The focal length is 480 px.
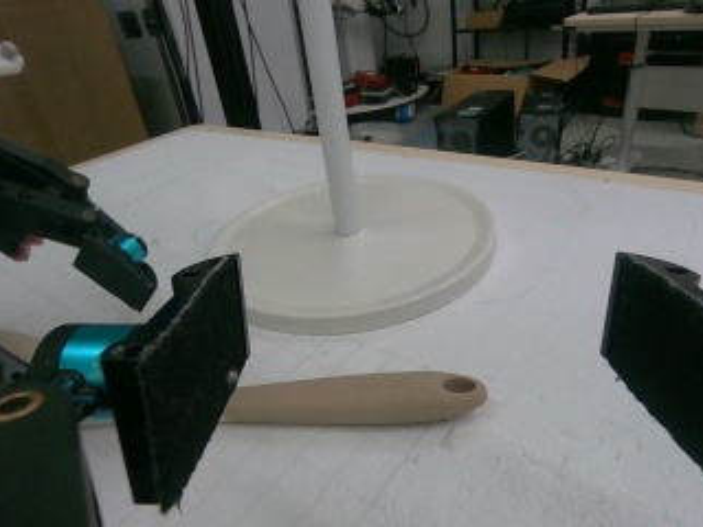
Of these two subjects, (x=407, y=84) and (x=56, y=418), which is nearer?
(x=56, y=418)

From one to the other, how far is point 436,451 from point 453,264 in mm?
127

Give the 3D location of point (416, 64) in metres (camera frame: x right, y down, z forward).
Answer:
(0.462, -1.412, 3.361)

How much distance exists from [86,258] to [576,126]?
2.658 meters

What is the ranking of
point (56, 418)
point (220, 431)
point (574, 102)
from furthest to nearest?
point (574, 102)
point (220, 431)
point (56, 418)

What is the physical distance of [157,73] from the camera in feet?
7.292

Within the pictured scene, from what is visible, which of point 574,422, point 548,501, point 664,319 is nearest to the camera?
point 664,319

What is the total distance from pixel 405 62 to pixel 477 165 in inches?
125.31

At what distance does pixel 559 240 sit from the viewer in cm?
31.9

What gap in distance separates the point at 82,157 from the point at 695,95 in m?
2.268

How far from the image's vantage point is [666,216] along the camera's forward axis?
1.067 ft

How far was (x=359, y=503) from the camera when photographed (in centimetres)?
18.0

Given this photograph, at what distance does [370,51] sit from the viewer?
3.184m

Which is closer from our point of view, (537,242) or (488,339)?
(488,339)

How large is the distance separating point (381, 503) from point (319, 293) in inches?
5.26

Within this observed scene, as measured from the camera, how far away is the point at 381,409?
20.2 cm

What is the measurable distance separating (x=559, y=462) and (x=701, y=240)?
0.678 feet

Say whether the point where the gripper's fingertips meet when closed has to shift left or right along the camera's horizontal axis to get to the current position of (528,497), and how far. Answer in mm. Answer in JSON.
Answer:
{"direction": "right", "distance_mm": 50}

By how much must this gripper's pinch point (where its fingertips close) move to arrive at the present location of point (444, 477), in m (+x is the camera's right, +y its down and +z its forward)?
(0.022, 0.077, 0.072)

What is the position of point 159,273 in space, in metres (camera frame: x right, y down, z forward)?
(-0.141, 0.007, 0.358)

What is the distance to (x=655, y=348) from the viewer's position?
3.19 inches

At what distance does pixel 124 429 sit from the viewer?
0.221 feet

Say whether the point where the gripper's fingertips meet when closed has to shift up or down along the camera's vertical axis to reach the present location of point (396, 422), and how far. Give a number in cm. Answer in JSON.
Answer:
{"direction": "down", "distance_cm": 6.2}

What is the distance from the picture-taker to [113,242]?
0.753 ft

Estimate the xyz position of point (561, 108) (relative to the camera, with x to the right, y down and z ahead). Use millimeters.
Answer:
(746, -551, 1654)

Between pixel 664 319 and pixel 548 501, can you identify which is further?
pixel 548 501

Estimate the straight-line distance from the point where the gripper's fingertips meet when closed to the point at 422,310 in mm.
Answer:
162
